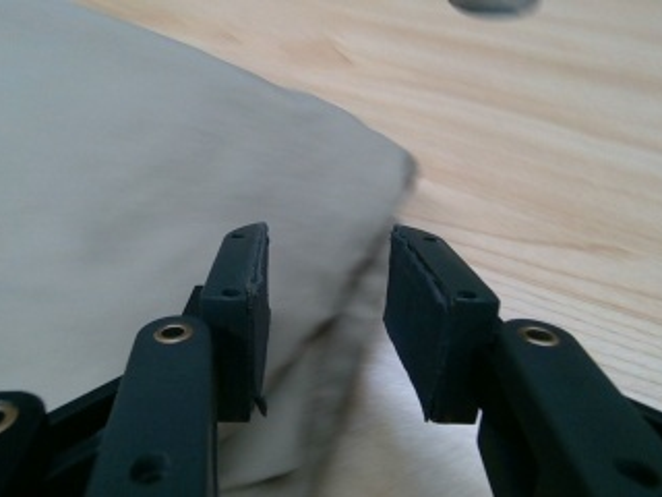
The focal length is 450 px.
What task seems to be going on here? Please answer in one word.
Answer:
Folding
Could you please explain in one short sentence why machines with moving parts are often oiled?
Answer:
Oil reduces friction and wear between the moving parts.
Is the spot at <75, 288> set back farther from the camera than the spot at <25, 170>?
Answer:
Nope
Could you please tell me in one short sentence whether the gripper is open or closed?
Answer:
The gripper is open.
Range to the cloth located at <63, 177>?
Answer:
18.2 cm
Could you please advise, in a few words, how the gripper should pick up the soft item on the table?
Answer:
Pinch its edge gently
